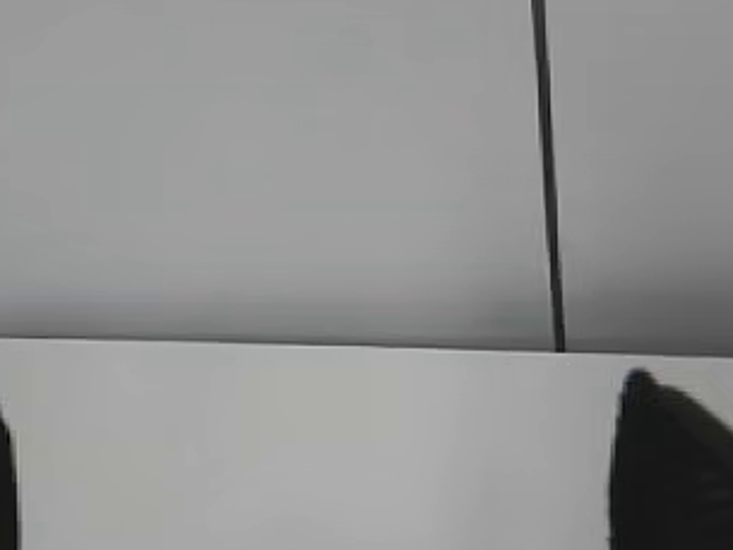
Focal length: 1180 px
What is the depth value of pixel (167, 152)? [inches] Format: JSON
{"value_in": 16.1}

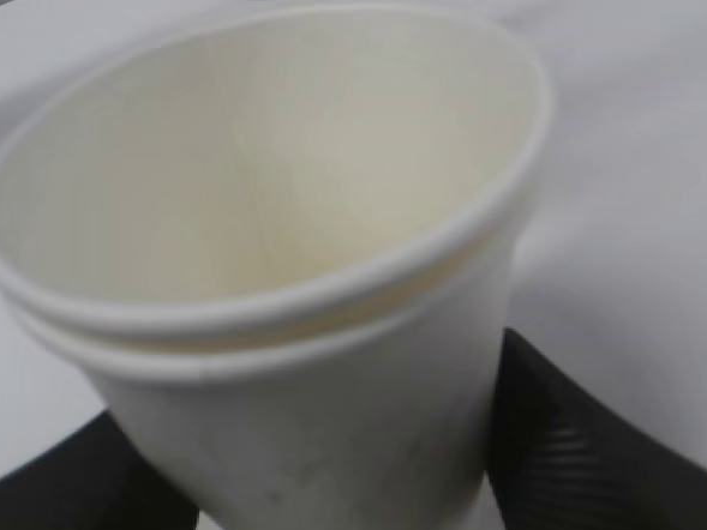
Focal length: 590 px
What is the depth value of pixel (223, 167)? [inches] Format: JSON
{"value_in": 4.4}

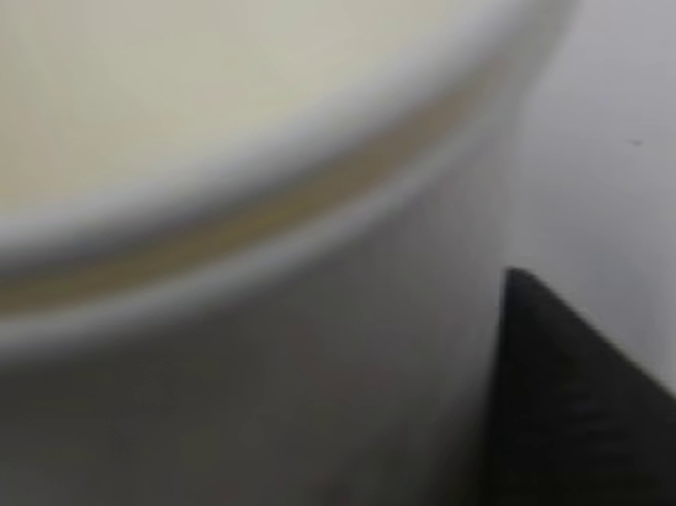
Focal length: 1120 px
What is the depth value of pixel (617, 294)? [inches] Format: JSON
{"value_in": 6.1}

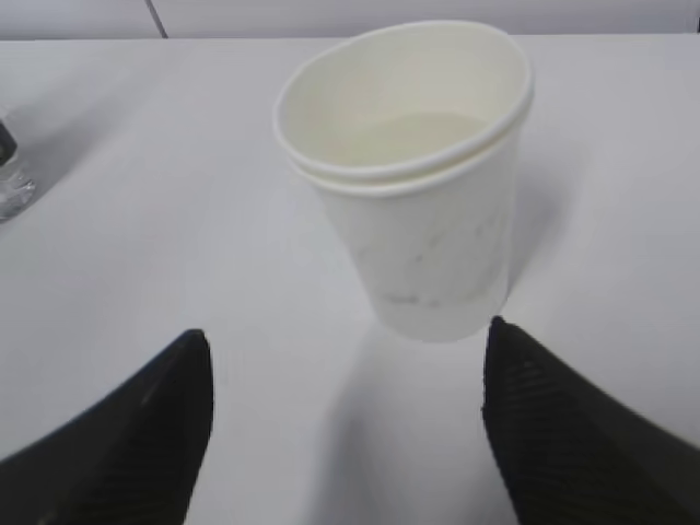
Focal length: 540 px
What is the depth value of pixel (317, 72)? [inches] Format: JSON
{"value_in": 6.8}

